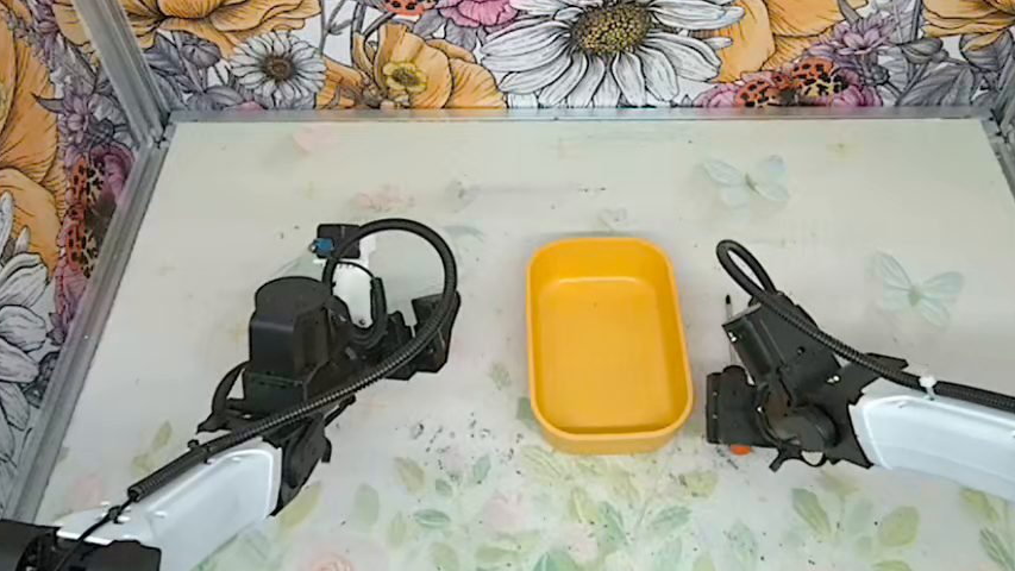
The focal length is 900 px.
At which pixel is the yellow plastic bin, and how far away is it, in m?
(608, 361), 0.996 m
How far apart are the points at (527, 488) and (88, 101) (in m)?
0.72
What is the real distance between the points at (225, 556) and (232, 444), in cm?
32.8
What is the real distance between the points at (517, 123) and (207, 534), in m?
0.79
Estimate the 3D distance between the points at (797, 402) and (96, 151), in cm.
90.6
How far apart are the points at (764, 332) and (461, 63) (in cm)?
63.4
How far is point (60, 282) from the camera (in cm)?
105.6
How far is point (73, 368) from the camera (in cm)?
104.5
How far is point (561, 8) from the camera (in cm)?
114.4
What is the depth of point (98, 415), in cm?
96.6
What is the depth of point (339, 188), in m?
1.16
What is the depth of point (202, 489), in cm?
55.9
